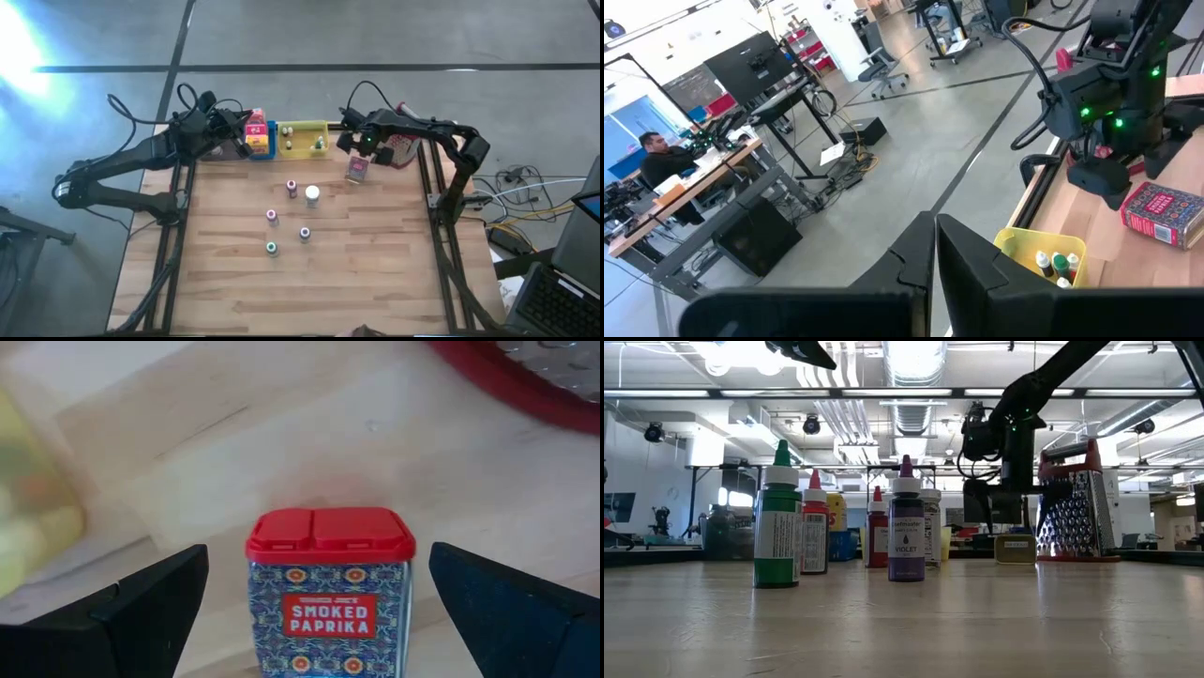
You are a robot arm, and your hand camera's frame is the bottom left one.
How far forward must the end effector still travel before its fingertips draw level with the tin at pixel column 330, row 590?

Approximately 0.6 centimetres.

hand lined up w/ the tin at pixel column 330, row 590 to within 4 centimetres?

Yes.

